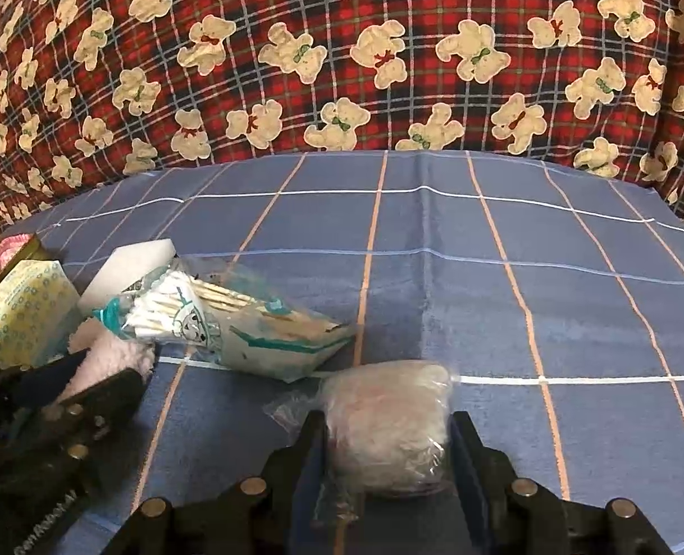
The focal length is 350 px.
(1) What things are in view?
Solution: Bag of cotton swabs, plastic-wrapped item, white block, yellow patterned packet, pink fluffy item, bear-print fabric, blue checked cloth, black grippers
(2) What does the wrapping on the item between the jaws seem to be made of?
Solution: Clear plastic
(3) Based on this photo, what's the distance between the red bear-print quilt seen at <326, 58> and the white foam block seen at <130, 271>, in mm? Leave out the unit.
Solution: 287
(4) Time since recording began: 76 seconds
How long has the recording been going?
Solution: The recording has been going for 76 seconds.
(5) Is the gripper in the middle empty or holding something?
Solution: Holding something
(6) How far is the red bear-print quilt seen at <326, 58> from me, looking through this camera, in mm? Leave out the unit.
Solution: 316
